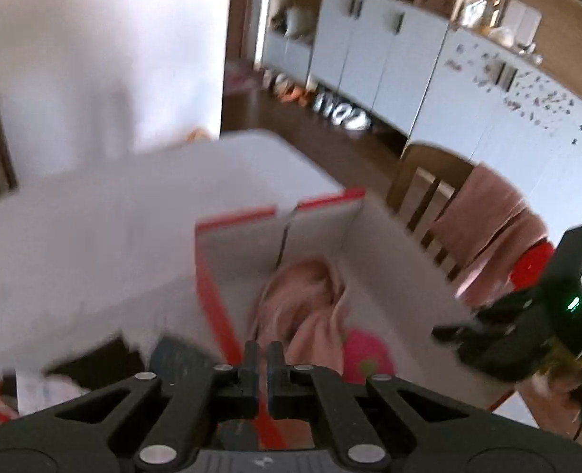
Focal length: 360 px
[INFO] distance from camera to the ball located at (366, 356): 29 cm
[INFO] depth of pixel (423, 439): 6 cm
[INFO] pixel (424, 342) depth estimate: 36 cm
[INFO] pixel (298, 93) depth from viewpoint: 261 cm
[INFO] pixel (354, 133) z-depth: 238 cm
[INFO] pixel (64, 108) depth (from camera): 97 cm
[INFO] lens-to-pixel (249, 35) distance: 283 cm
